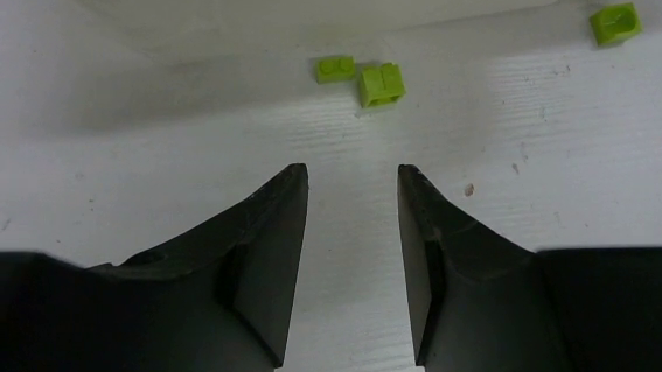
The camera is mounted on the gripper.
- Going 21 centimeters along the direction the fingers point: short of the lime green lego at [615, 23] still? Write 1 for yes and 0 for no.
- 0
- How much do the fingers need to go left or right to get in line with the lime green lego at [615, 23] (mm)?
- Right 122 millimeters.
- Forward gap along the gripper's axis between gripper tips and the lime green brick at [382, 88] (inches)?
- 1.9 inches.
